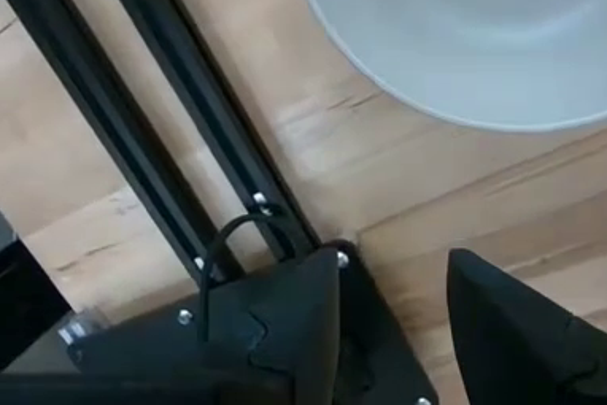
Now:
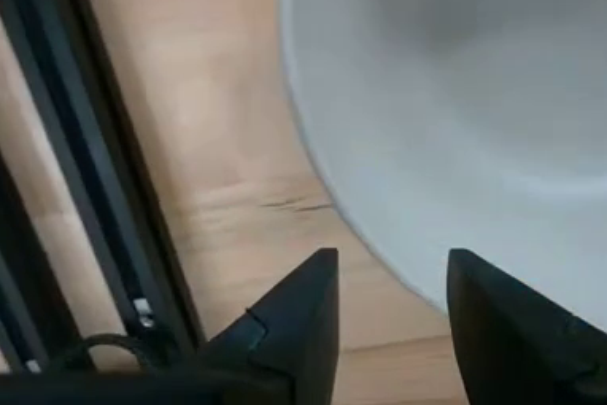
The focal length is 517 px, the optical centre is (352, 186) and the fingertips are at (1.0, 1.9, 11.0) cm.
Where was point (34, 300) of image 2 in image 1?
[191, 216]
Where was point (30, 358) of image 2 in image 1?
[197, 256]
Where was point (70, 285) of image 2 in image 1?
[209, 202]
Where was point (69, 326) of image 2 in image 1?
[212, 228]
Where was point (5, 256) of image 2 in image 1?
[167, 187]
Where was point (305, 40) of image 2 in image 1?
out of view
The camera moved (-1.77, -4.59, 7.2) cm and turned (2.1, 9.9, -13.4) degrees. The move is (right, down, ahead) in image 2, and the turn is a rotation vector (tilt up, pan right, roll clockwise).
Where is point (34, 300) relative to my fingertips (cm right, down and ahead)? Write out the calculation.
Match in image 1: (191, 216)
Lens distortion: small
Corrected for the turn = (191, 216) rotated by (-2.1, -9.9, 13.4) degrees = (82, 186)
Shift in y = 186 - 300 = -114 px
Pixels from centre = 186 - 186 = 0 px
Depth = (focal length * move down - pixels from centre * move ahead) / shift = (517 * (-4.59) - 0 * 7.2) / (-114) = (-2373.03 - 0) / (-114) = -2373.03 / (-114) = 20.8 cm
Right of the camera ~ -13.0 cm
Down from the camera ~ 4.7 cm
Offset = (right, down, depth) - fingertips = (-13.0, 4.7, 20.8) - (1.0, 1.9, 11.0) = (-14.0, 2.8, 9.8) cm
Is that point where the fingertips would close? no
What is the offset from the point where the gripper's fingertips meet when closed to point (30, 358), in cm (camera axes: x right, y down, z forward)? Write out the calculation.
Match in image 1: (197, 256)
Lens distortion: small
Corrected for the turn = (197, 256) rotated by (-2.1, -9.9, 13.4) degrees = (77, 229)
Shift in y = 229 - 358 = -129 px
Pixels from centre = 229 - 186 = 43 px
Depth = (focal length * move down - pixels from centre * move ahead) / shift = (517 * (-4.59) - 43 * 7.2) / (-129) = (-2373.03 - 309.6) / (-129) = -2682.63 / (-129) = 20.8 cm
Right of the camera ~ -13.1 cm
Down from the camera ~ 7.0 cm
Offset = (right, down, depth) - fingertips = (-13.1, 7.0, 20.8) - (1.0, 1.9, 11.0) = (-14.1, 5.1, 9.8) cm
Is that point where the fingertips would close? no
